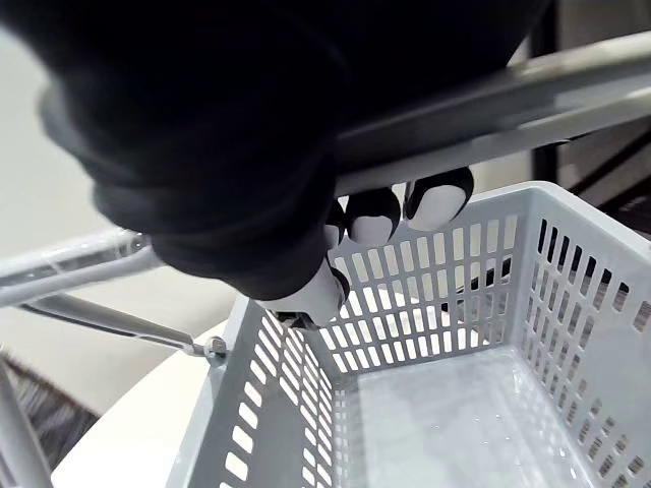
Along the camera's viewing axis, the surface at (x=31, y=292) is 8.6 cm out.
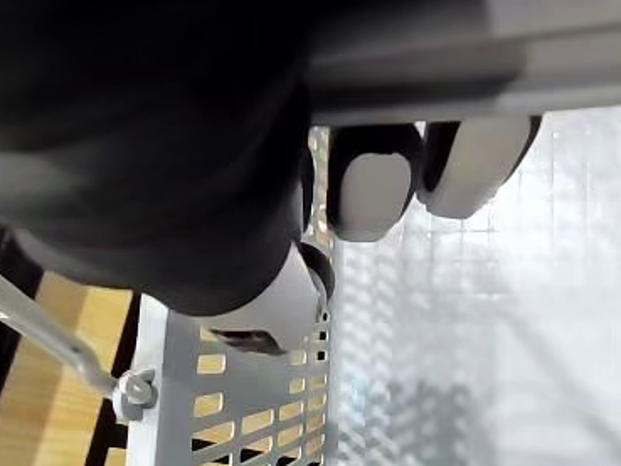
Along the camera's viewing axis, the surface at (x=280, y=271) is 8.1 cm out.
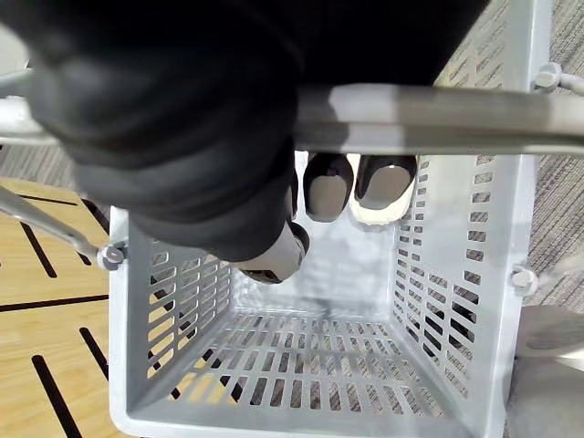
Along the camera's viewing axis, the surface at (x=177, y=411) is 20.2 cm out.
